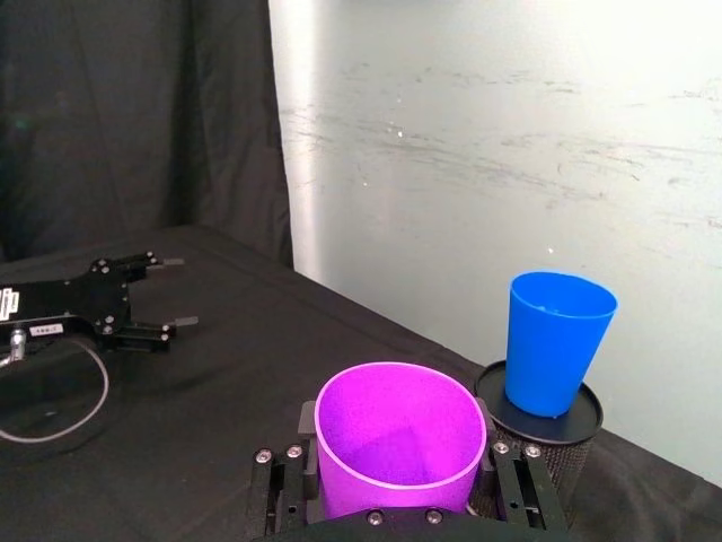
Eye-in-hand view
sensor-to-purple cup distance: 16.4 cm
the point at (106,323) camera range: 35.2 cm
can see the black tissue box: no
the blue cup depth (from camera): 26.2 cm
